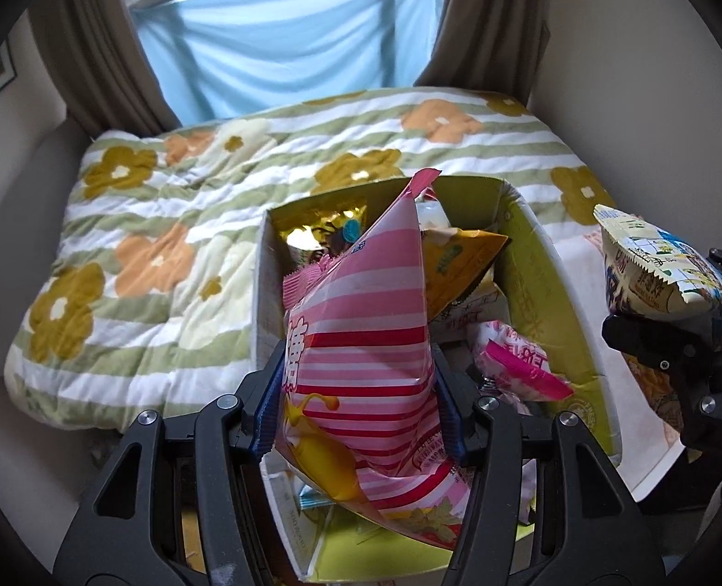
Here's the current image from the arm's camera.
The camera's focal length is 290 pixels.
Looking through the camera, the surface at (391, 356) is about 8.0 centimeters away.
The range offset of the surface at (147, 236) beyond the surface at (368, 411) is 53.2 centimeters.
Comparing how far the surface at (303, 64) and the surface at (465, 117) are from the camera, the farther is the surface at (303, 64).
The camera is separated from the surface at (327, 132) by 80.7 centimeters.
